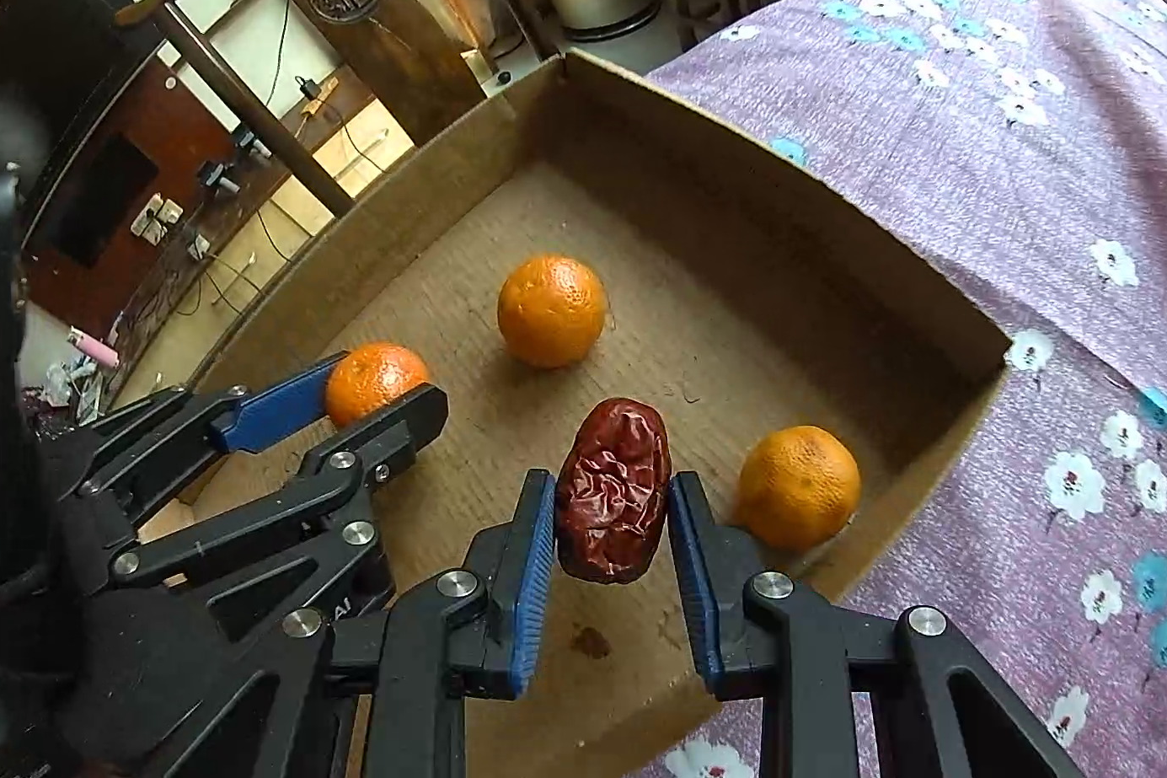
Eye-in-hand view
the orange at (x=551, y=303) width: 0.034 metres
